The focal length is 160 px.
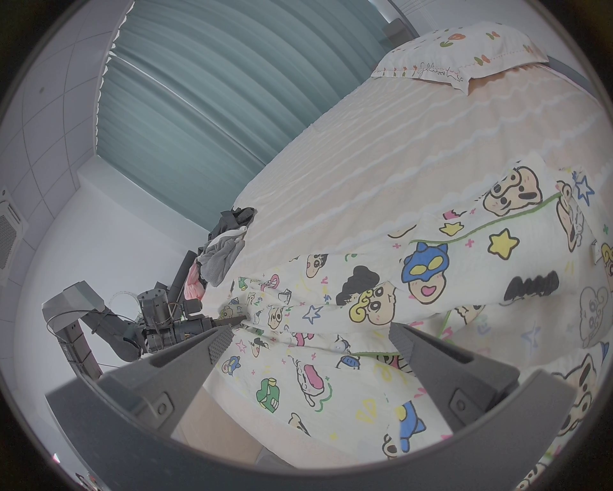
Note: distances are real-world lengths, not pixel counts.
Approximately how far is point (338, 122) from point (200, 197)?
208.5cm

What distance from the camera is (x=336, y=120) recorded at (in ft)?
1.959

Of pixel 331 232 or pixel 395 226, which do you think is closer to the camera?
pixel 395 226

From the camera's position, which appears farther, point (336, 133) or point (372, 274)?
point (336, 133)

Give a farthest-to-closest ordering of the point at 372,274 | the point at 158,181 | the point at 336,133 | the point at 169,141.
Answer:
1. the point at 158,181
2. the point at 169,141
3. the point at 336,133
4. the point at 372,274

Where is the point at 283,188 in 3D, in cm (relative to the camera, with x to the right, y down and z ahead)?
(-8.3, -21.1, 58.2)

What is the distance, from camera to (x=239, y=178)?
1.720 meters

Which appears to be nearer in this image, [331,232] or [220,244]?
[331,232]

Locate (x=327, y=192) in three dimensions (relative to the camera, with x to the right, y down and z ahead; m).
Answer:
(0.045, -0.111, 0.333)

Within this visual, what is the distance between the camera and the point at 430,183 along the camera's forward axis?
0.169 m

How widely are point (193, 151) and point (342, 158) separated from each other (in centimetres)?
188.7

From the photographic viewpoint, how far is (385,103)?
36.7 centimetres

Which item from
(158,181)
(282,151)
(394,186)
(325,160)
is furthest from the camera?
(158,181)

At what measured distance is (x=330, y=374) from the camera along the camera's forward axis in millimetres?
139

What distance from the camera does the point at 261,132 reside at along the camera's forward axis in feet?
4.298

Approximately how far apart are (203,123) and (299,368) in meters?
1.958

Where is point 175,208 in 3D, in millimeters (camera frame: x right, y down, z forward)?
(-2048, -582, 2135)

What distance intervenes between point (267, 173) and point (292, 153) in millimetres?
317

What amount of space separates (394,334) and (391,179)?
219mm

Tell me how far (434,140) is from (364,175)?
0.431 feet

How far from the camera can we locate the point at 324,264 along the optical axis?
0.213 metres

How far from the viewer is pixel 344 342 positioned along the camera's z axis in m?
0.157

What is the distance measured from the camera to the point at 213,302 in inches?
20.97
